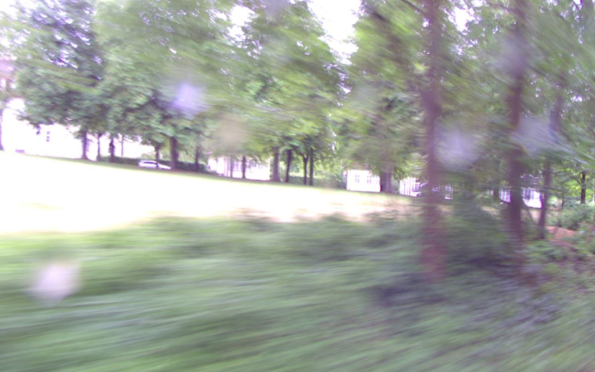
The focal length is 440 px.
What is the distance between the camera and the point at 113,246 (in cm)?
507

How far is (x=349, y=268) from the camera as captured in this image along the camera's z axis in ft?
19.3

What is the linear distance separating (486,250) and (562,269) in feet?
8.19

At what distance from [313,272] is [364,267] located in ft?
2.24

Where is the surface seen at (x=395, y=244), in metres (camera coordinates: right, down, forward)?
(1.66, 0.95, 7.45)

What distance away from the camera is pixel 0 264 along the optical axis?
4215 mm

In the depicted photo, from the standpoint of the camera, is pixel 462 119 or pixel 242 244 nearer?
pixel 242 244

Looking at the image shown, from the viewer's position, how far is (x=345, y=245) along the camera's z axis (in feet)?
22.4

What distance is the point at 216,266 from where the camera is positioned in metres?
4.84

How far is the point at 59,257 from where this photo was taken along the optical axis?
152 inches

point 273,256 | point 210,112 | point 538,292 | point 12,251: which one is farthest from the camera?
point 210,112

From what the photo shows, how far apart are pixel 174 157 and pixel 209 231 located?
33953mm

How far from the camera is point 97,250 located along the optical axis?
16.4 ft

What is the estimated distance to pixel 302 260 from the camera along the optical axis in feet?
20.5

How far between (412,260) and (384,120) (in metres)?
7.20

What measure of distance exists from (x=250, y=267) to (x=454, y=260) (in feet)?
13.2

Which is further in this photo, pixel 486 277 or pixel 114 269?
pixel 486 277

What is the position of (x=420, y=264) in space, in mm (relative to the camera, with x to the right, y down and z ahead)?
(1625, 996, 5782)

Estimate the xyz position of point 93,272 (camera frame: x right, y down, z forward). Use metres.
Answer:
(-1.77, 0.72, 3.71)

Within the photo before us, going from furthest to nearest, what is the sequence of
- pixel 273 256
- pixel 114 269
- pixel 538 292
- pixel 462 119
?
1. pixel 462 119
2. pixel 538 292
3. pixel 273 256
4. pixel 114 269

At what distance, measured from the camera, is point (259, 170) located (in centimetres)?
6871

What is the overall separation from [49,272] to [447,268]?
5840 mm
